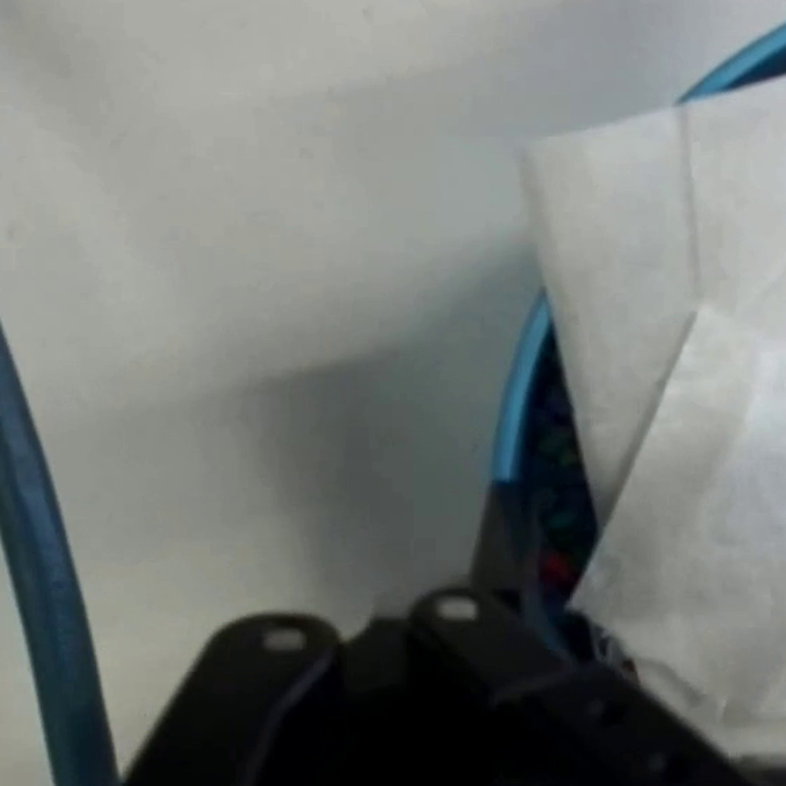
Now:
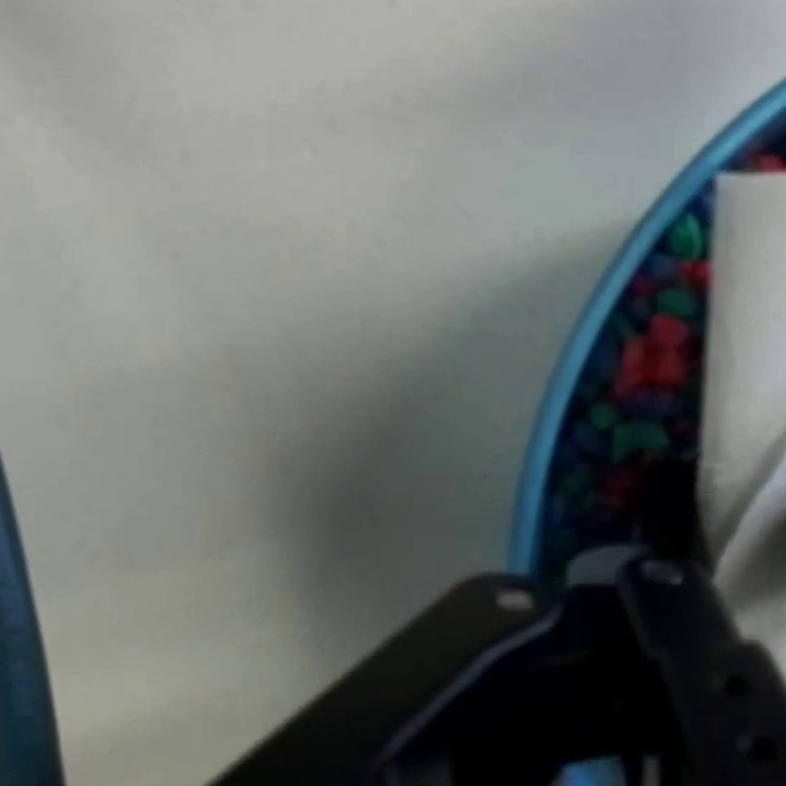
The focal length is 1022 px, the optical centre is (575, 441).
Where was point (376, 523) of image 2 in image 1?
[376, 492]
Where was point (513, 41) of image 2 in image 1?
[481, 43]
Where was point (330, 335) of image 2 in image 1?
[326, 320]
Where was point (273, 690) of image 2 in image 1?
hidden
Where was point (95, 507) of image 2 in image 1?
[119, 486]
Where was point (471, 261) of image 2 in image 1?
[452, 247]
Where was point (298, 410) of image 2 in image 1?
[300, 390]
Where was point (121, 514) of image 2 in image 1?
[143, 492]
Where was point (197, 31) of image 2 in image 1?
[192, 48]
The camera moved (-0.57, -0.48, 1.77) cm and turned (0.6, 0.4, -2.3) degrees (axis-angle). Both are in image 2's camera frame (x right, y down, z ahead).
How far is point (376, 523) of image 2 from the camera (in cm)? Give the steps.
Same point in image 1: (376, 492)
Lens distortion: small
Without the rotation = (376, 492) rotated by (-0.6, -0.4, 2.3) degrees = (366, 495)
Parallax in y = 495 - 523 = -28 px
Pixels from centre = 495 - 441 = 54 px
Depth = (focal length * move down - pixels from centre * move ahead) / parallax = (1022 * (-0.48) - 54 * 1.77) / (-28) = (-490.56 - 95.58) / (-28) = -586.14 / (-28) = 20.9 cm
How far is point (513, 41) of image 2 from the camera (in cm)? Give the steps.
Same point in image 1: (481, 43)
Lens distortion: small
Without the rotation = (481, 43) rotated by (-0.6, -0.4, 2.3) degrees = (490, 51)
Parallax in x = 490 - 513 = -23 px
Pixels from centre = 490 - 575 = -85 px
Depth = (focal length * move right - pixels from centre * move ahead) / parallax = (1022 * (-0.57) - (-85) * 1.77) / (-23) = (-582.54 - (-150.45)) / (-23) = -432.09 / (-23) = 18.8 cm
